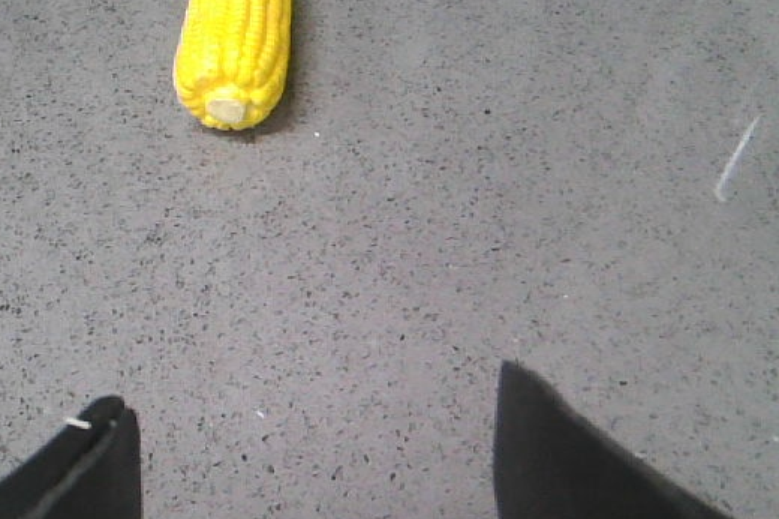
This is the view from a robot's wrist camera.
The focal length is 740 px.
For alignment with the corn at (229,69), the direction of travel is left.
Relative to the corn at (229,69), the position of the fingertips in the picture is lower.
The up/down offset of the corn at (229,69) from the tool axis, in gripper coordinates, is 1.1 inches up.
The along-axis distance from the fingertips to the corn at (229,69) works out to 9.0 inches.
